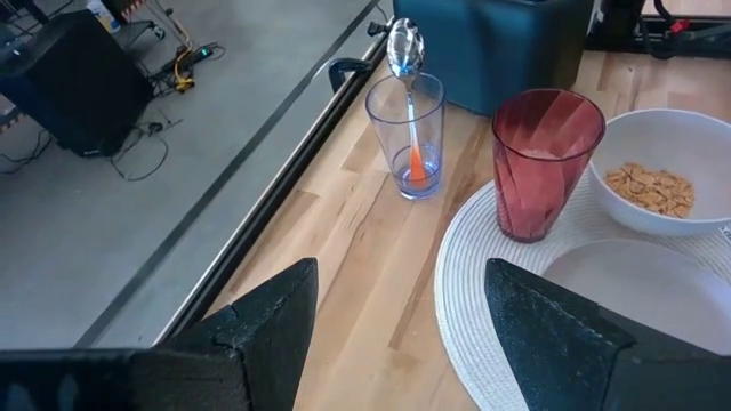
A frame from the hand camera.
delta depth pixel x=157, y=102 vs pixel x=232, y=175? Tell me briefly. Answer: The depth of pixel x=157, y=102 exceeds that of pixel x=232, y=175 by 54 centimetres.
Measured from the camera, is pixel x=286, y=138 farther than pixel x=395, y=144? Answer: yes
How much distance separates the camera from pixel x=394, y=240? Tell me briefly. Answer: Pixel x=394, y=240 appears at a camera distance of 47 centimetres.
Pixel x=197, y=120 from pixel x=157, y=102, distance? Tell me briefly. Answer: Straight-line distance, pixel x=197, y=120 to pixel x=157, y=102: 45 centimetres.
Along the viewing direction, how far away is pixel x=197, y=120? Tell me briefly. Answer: The distance from the camera to pixel x=197, y=120 is 216 centimetres.
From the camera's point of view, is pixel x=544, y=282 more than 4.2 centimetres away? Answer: yes
